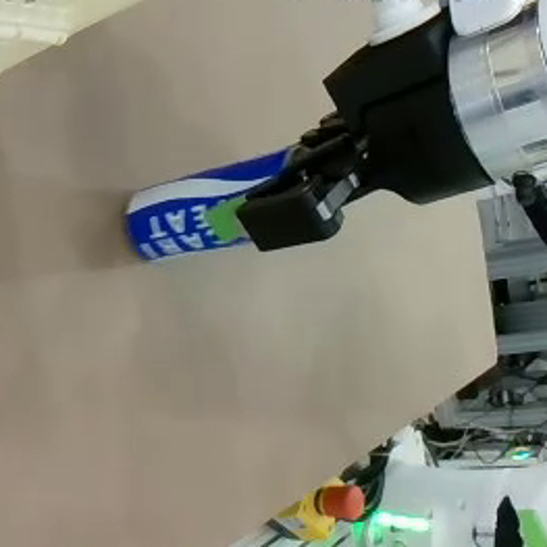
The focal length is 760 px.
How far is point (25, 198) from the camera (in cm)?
43.8
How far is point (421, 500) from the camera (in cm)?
93.8
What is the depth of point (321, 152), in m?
0.400
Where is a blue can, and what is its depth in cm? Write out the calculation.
Pixel: (190, 215)
Edges: (205, 171), (227, 247)
Apparent size = √((227 - 205)² + (247 - 171)²) = 79 px
True size ≈ 5.1 cm
Distance = focal length · true size / apparent size = 760 · 5.1 / 79 = 49.1 cm
